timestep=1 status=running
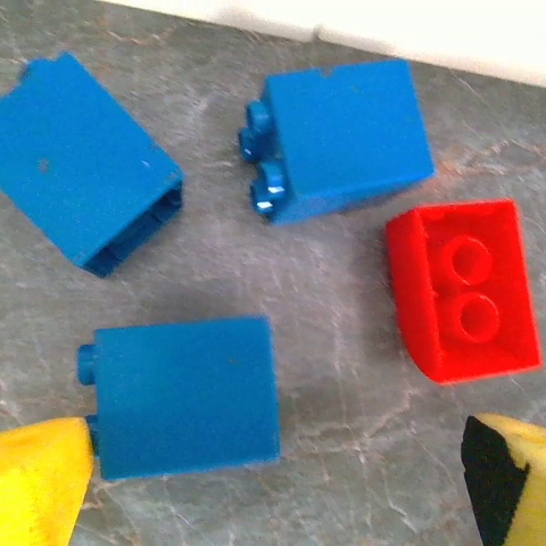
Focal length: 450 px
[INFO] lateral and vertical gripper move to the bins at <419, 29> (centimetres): right 3.9; up 7.9
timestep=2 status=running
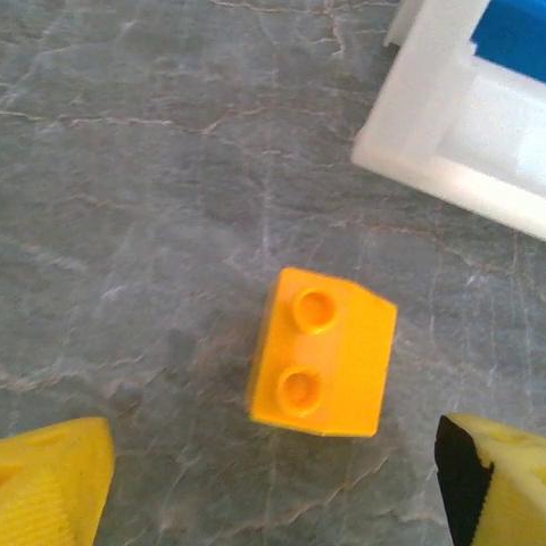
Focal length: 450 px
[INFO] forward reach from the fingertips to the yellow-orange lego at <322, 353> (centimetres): 0.5
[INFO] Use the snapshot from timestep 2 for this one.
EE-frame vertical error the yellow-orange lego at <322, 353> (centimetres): up 1.8
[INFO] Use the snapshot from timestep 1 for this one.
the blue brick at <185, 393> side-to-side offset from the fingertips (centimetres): left 1.9
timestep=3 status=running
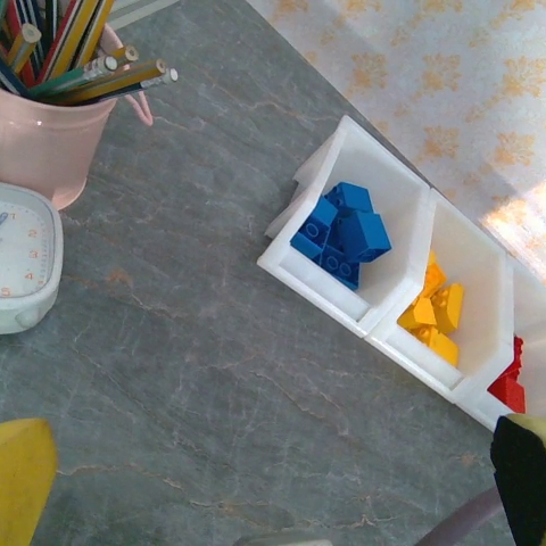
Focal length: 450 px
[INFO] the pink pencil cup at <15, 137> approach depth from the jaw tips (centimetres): 18.7
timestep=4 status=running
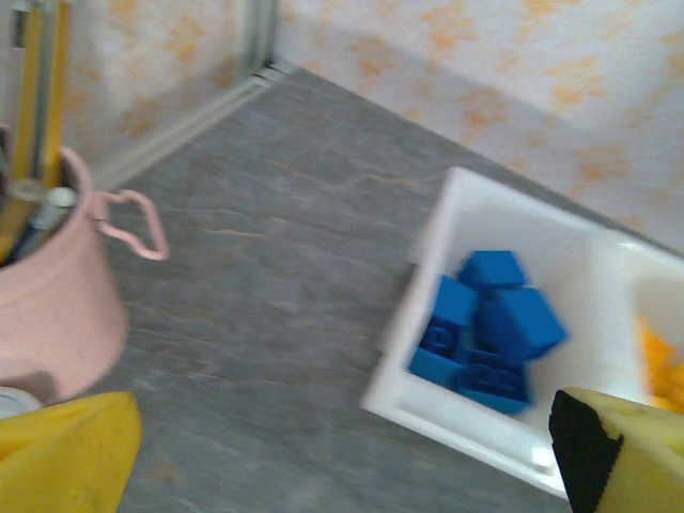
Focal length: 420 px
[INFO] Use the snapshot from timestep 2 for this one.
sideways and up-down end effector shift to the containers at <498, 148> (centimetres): right 4.7; up 5.5
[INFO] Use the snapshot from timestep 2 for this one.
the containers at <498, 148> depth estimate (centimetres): 9.3
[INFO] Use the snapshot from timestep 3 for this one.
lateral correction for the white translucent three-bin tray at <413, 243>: right
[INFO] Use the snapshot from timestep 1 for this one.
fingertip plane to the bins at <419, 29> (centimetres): 6.5
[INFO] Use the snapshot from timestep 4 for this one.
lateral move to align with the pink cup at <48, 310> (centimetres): left 12.8
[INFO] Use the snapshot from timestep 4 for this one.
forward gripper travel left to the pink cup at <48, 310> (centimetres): 8.2
